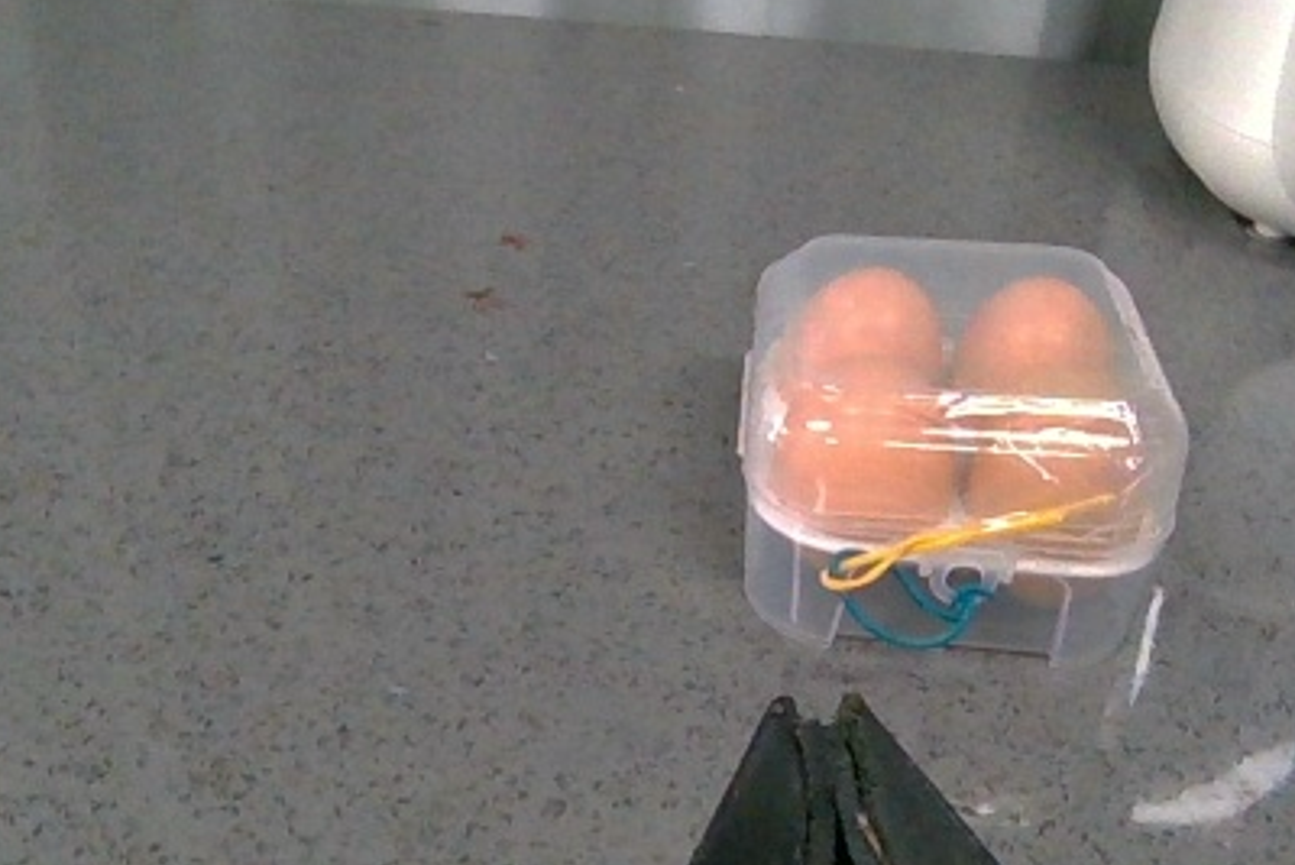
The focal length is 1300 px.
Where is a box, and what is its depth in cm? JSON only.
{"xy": [959, 413], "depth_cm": 28.8}
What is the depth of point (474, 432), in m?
0.375
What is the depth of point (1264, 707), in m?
0.299
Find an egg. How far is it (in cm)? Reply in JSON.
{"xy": [872, 315], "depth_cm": 32.1}
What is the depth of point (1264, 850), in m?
0.263
